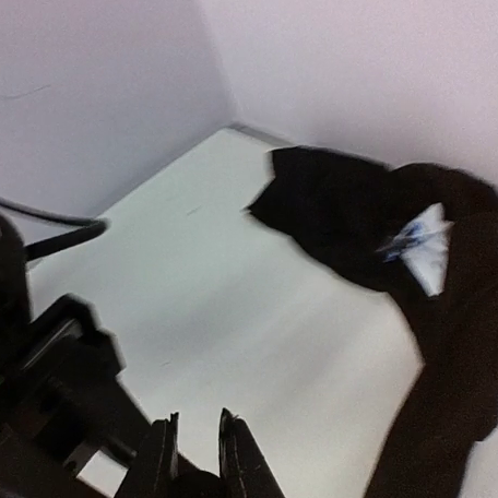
Which way is the white tag seen at x=425, y=257 from the gripper, left or right? Answer in JSON.
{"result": "right"}
What is the depth gap between the gripper fingertips and the white tag seen at x=425, y=257, along the approach direction only, in centimeters? Answer in JSON.
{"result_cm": 26.4}
